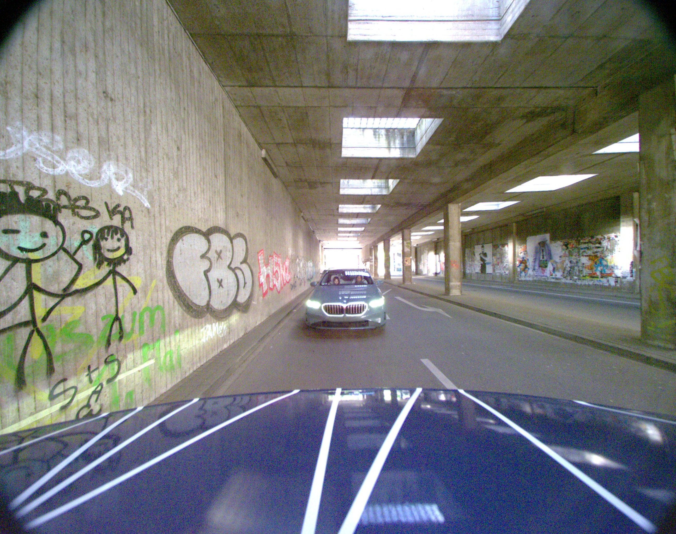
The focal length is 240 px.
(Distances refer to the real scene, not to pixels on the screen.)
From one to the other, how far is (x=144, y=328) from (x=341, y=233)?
21.2m

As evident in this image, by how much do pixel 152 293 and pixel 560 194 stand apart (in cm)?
1620

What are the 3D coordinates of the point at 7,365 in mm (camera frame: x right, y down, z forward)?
(-2125, 610, 1521)

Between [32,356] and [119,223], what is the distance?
1.27m

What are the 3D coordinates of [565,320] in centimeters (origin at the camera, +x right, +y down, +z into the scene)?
(587, 132, 616)

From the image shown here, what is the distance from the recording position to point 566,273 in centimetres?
1385

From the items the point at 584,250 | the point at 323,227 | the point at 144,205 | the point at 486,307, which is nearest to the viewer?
the point at 144,205

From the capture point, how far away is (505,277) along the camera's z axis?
18.9m

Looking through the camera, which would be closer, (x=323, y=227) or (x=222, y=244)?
(x=222, y=244)

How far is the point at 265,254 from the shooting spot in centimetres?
706

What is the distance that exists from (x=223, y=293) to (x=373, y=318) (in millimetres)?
3006

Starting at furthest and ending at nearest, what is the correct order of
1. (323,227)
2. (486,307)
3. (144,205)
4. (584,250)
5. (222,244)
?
(323,227) > (584,250) > (486,307) > (222,244) > (144,205)

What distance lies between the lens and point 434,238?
98.5 feet

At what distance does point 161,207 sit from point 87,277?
1.23 meters

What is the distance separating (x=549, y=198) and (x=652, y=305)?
36.7 feet

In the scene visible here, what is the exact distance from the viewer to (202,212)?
3.82 m

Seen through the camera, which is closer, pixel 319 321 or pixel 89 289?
pixel 89 289

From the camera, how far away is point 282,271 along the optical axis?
9.43m

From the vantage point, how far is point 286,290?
10.0 meters

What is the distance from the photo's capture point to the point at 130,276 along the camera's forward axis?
2.45 metres

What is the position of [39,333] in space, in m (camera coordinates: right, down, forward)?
(-2.14, 0.45, 1.69)

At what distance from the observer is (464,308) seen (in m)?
8.24

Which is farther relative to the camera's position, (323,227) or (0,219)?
(323,227)
